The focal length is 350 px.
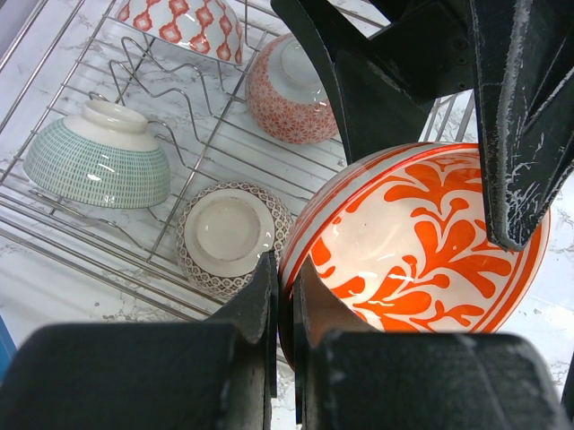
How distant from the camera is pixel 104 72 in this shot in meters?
0.396

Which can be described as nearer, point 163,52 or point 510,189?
point 510,189

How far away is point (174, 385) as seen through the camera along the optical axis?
1.28 inches

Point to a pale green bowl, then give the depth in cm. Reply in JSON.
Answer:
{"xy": [97, 166], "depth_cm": 25.1}

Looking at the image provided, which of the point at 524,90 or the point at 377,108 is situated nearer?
the point at 524,90

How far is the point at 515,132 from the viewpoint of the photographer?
0.329 ft

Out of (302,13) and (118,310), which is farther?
(118,310)

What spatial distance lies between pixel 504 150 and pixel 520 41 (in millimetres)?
29

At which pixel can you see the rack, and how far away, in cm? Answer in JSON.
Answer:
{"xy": [72, 241], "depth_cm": 36.4}

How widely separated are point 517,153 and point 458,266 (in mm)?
78

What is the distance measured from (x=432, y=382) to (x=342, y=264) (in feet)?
0.423

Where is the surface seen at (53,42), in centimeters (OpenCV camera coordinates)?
(-27.4, -20.0, 39.9)

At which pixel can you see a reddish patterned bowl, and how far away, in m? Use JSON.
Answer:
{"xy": [291, 90], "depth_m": 0.317}

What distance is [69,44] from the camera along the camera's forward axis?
40.1 cm

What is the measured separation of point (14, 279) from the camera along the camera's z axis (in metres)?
0.355

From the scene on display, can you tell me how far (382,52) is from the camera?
174 mm

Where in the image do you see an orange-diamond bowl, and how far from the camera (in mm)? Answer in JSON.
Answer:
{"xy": [183, 22], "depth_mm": 277}

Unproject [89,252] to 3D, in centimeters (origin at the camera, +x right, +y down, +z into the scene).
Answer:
(-21.1, 3.7, 36.2)

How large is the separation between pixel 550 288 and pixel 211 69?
444mm

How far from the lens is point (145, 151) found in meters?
0.279

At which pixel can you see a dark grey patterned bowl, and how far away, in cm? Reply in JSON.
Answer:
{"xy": [231, 238], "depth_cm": 27.9}

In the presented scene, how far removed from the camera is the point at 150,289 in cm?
35.5
